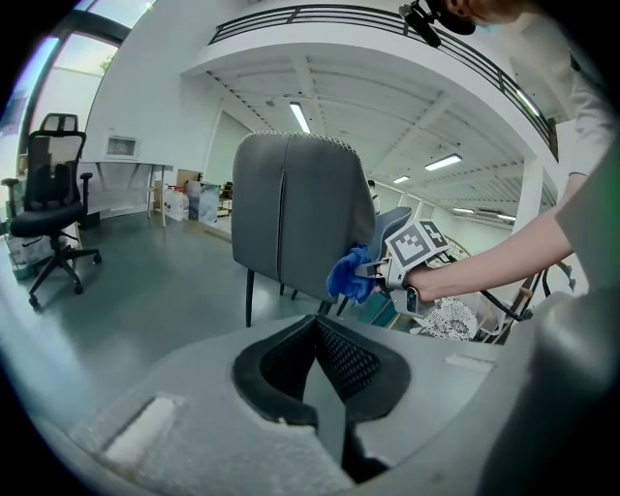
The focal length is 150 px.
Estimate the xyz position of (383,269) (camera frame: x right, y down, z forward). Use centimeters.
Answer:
(13.1, 4.5, 25.2)

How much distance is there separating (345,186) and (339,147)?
73mm

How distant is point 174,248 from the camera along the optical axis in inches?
43.16

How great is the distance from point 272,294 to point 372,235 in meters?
0.869

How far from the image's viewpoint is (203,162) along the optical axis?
2.460 metres

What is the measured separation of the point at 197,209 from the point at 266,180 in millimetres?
2891

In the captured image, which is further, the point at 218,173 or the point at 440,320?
the point at 218,173

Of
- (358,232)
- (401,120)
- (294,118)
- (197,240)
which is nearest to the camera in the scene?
(358,232)

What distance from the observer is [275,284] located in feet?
3.765

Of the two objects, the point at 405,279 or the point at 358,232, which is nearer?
the point at 405,279

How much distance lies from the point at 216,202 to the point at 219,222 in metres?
0.462

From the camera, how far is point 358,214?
30.2cm

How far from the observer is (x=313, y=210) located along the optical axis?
307mm

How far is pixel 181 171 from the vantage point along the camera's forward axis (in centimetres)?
205.6

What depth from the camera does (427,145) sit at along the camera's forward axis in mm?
2215

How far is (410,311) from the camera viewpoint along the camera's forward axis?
0.692ft

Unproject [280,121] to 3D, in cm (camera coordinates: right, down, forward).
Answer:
(-85.9, -343.5, 330.7)
